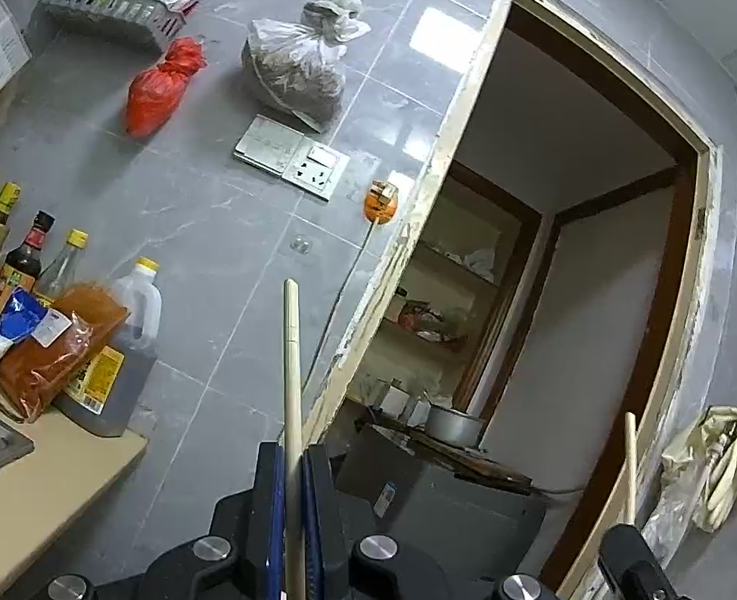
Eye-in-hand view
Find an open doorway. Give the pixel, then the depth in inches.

(562,303), 70 inches

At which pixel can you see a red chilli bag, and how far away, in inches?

(63,348), 19 inches

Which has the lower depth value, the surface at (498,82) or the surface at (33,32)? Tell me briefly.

The surface at (33,32).

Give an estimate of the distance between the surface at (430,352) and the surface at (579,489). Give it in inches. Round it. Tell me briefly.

Around 43 inches.

